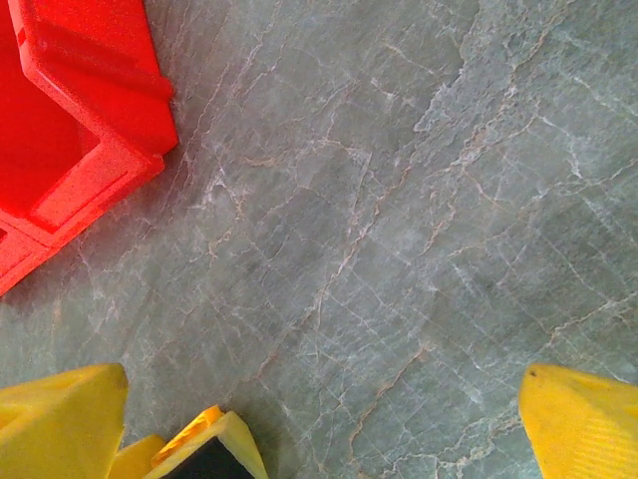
> Point (254, 46) — depth?
Point (254, 46) has a depth from the camera of 0.201 m.
> In this picture, how far from the camera is point (615, 38)?
The camera is separated from point (615, 38) by 0.120 m.
> What's the camera depth reading for point (31, 60)?
The photo places point (31, 60) at a depth of 0.166 m.
> how far past point (104, 176) is point (136, 362), depth-wise
Relative to the camera, point (136, 362) is deeper than point (104, 176) by 0.050 m.
> How far from the camera would you say point (94, 213) is?
In this image, the depth of point (94, 213) is roughly 0.230 m.
